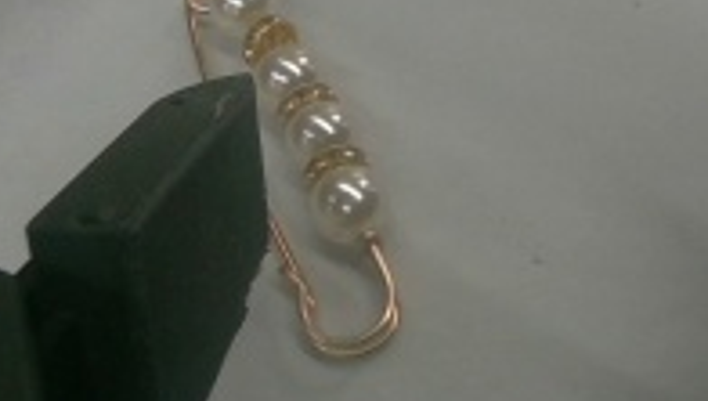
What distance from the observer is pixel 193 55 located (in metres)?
0.142

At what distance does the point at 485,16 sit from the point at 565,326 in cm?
5.8

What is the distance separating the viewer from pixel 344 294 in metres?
0.118

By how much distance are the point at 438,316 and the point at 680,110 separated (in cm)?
5.3

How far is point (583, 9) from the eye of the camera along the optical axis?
136mm

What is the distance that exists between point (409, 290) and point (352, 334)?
0.034 feet

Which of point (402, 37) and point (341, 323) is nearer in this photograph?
point (341, 323)

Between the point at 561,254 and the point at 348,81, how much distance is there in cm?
4.7

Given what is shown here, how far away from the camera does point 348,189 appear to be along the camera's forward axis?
116mm

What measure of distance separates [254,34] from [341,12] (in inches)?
0.76

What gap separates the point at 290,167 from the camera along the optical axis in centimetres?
12.7

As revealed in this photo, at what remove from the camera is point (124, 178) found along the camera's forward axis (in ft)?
0.253

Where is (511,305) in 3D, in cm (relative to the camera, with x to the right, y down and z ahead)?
(2.3, 1.5, 11.4)

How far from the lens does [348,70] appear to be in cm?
13.6

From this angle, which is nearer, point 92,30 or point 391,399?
point 391,399

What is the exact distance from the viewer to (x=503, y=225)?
0.119 m

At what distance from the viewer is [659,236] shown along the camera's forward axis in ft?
0.376

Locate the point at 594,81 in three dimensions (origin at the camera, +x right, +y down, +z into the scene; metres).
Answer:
(0.041, -0.020, 0.129)

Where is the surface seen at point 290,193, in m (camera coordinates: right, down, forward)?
(-0.009, -0.001, 0.126)
